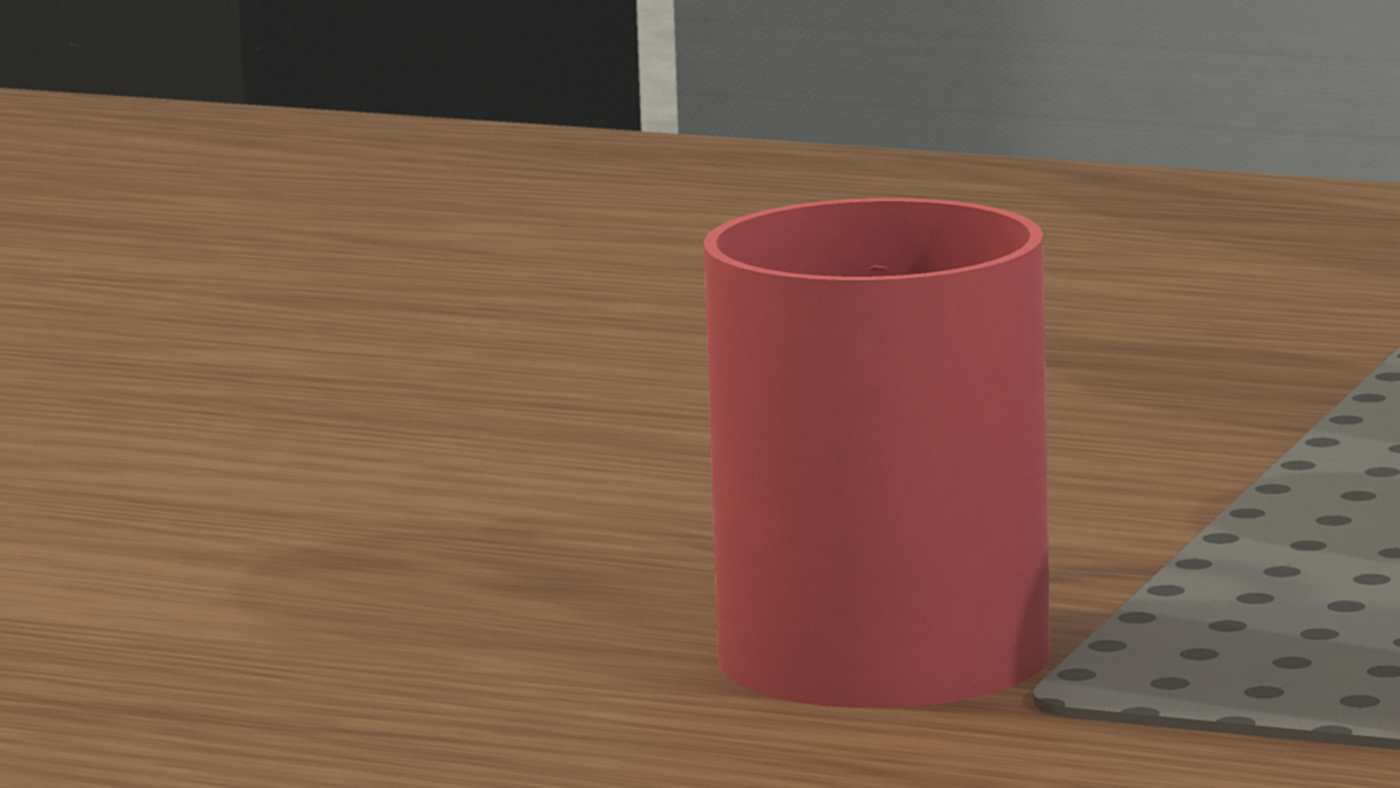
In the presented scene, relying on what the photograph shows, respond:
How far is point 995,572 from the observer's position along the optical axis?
139.9cm

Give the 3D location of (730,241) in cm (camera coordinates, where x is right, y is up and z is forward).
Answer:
(0.8, 3.8, 142.5)

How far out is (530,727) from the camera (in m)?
1.392

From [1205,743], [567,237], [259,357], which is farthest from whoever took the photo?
[567,237]

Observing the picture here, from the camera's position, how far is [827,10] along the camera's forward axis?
3.299m

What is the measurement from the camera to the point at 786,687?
1.405 metres

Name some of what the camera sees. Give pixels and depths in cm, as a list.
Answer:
- mug (878,451): 138.0 cm

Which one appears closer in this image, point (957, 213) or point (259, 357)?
point (957, 213)

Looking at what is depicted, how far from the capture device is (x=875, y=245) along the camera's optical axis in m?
1.449

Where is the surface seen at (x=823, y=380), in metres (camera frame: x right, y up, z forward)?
(0.030, 0.003, 1.378)

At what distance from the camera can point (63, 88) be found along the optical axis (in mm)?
2770

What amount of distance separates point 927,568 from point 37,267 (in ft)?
1.788

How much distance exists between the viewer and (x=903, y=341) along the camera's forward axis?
137.3 centimetres

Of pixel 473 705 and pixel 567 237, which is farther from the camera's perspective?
pixel 567 237

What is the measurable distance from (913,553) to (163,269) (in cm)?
51.8

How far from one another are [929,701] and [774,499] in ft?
0.205

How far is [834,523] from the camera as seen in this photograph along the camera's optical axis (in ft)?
4.550

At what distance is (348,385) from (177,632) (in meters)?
0.239
